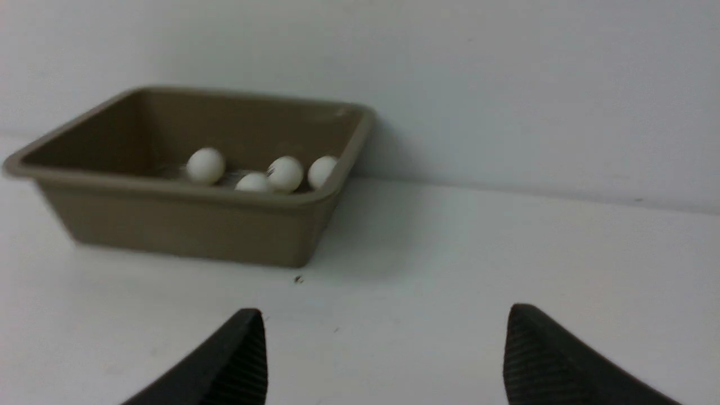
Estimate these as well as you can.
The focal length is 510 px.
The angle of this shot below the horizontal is 31°.
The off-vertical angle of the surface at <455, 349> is 90°.
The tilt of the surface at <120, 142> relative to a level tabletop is 80°.
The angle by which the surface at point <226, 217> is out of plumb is 14°.
